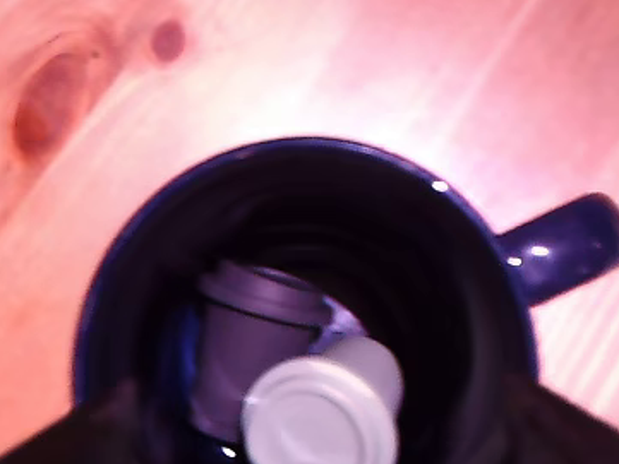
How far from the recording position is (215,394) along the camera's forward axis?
18.9 centimetres

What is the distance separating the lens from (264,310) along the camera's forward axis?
19.0 centimetres

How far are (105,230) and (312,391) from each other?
9.2cm

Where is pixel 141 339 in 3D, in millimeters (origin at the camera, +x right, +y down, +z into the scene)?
(-33, 22, 154)

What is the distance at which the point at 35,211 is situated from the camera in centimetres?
23.1

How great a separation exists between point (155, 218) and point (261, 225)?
0.153 ft

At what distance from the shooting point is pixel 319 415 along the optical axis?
172 millimetres

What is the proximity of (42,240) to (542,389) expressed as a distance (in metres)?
0.159

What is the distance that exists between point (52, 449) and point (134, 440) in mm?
28

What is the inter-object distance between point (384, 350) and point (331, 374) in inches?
1.43

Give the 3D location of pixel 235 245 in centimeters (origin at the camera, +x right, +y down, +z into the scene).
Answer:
(-1.8, 0.3, 18.7)

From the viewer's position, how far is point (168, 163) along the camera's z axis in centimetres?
23.5

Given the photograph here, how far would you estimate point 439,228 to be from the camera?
15.1 centimetres

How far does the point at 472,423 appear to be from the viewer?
0.156 meters

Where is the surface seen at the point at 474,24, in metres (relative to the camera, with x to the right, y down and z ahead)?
(0.051, -0.065, 0.246)

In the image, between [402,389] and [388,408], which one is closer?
[388,408]

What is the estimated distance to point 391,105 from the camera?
0.240 metres

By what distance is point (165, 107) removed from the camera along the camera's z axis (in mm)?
237

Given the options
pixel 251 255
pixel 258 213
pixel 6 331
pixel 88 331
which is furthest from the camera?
pixel 6 331

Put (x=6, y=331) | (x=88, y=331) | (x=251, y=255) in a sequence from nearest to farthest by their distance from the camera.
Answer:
(x=88, y=331), (x=251, y=255), (x=6, y=331)

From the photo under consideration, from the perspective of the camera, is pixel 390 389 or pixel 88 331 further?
pixel 390 389

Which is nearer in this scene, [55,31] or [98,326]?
[98,326]

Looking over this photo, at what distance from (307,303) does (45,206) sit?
9.0 centimetres
